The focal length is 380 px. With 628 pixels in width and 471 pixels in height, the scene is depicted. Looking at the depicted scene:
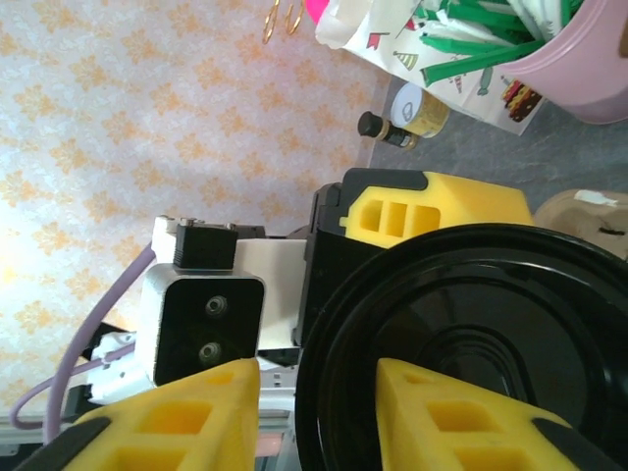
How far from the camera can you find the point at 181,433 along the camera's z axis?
0.234ft

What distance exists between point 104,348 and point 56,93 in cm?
47.5

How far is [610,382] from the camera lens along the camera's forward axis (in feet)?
0.293

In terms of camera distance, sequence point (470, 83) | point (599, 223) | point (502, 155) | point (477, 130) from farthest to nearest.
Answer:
point (477, 130) → point (502, 155) → point (470, 83) → point (599, 223)

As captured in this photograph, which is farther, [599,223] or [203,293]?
[599,223]

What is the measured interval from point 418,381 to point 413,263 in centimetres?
2.8

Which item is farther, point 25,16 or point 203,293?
point 25,16

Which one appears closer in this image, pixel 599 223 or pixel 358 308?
pixel 358 308

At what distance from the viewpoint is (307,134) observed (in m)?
0.815

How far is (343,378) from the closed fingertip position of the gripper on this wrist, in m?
0.008

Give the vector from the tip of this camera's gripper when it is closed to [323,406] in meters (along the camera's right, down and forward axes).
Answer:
(0.001, 0.008, 0.002)

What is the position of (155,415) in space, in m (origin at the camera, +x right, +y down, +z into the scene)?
(-0.029, 0.033, 0.069)

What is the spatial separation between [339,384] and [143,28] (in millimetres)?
744

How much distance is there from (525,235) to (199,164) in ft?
2.336

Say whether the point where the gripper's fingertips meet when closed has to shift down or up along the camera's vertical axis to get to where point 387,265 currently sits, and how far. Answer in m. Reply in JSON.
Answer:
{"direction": "up", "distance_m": 0.027}

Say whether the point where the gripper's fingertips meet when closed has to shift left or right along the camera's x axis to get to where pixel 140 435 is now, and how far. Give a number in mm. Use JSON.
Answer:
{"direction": "left", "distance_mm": 28}

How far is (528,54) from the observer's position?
0.336 metres

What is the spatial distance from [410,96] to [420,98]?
0.025 meters

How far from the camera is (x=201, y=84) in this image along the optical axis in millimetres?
708

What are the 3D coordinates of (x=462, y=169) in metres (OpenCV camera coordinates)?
(0.215, -0.094, 0.569)

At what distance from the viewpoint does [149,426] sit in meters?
0.066

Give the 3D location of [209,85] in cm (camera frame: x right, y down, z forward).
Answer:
(-20.3, -27.4, 71.5)

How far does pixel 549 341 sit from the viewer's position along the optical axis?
0.094 meters

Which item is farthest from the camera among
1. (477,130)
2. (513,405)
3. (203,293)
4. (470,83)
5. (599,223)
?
(477,130)

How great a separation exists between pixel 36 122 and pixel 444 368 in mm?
737

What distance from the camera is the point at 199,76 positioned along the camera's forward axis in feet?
2.313

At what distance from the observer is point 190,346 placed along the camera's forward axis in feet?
0.457
